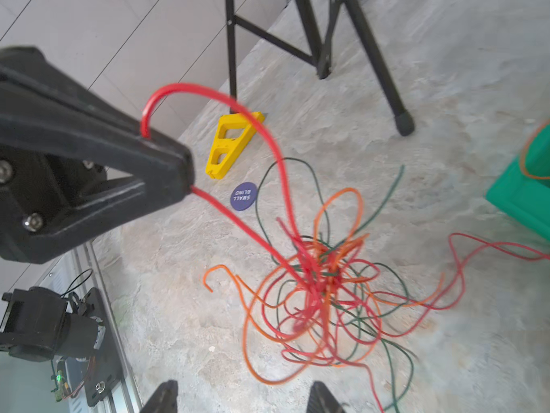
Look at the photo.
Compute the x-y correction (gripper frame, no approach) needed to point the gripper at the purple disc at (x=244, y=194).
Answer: It's 0.005 meters to the right and 0.051 meters down in the gripper's frame.
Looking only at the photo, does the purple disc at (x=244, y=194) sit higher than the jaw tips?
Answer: Yes.
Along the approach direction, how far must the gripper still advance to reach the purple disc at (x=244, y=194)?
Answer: 0.363 meters ahead.
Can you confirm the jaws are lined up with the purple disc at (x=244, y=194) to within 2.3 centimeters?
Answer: no
